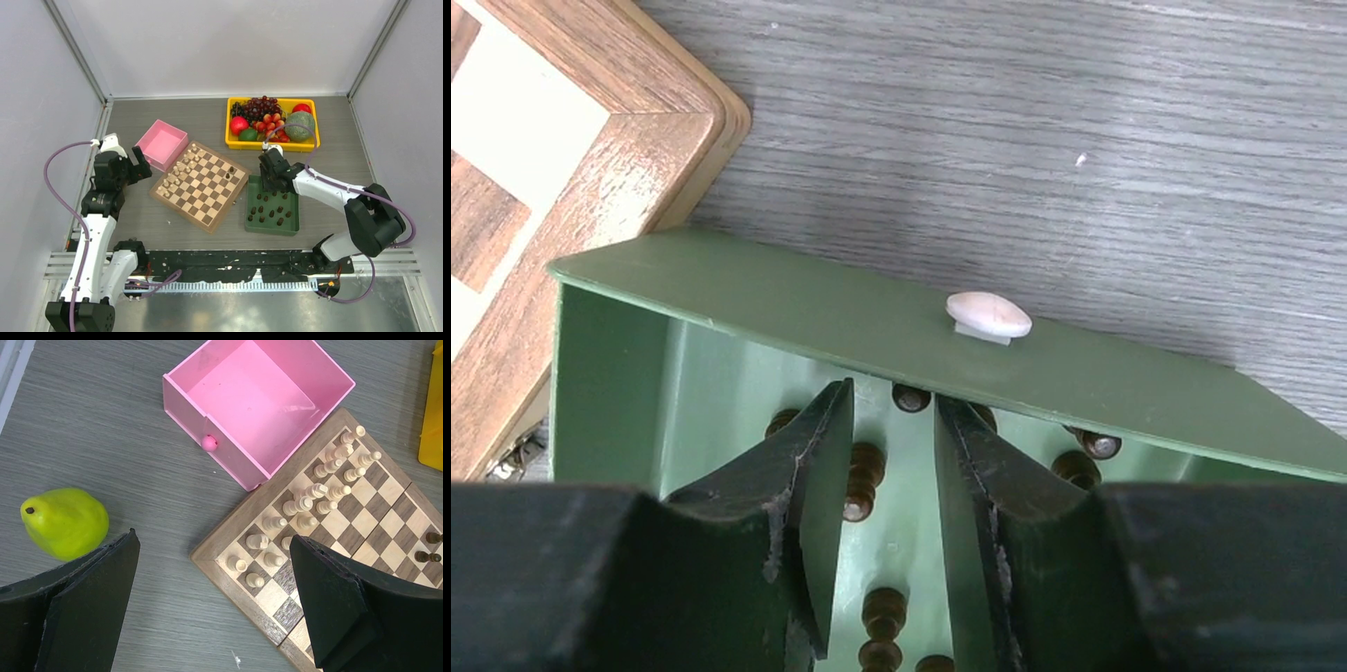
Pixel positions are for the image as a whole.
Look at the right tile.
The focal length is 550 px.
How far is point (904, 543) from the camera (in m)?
0.20
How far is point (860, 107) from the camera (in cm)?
15.3
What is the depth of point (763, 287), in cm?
12.7
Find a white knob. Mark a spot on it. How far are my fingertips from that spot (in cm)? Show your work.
Where the fingertips would meet: at (890, 401), depth ≈ 14.9 cm
White knob: at (987, 315), depth ≈ 12.8 cm
Forward = object depth − fingertip depth = 12.8 − 14.9 = -2.1 cm
Right of the fingertips ≈ 2.3 cm
Down from the fingertips ≈ -2.3 cm
Straight-line distance = √(forward² + right² + down²) = √((-2.1)² + 2.3² + (-2.3)²) = 3.9 cm
